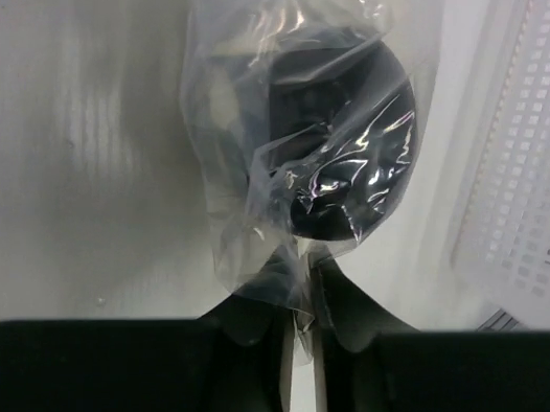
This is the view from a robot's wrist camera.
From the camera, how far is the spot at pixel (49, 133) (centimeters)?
10.8 centimeters
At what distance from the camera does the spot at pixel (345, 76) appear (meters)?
0.113 meters
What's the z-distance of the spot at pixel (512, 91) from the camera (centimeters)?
32.7 centimeters
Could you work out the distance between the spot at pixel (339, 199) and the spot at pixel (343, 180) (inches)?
0.2 inches
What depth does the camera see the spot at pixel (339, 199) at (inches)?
4.5 inches
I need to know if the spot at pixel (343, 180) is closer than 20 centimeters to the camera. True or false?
true
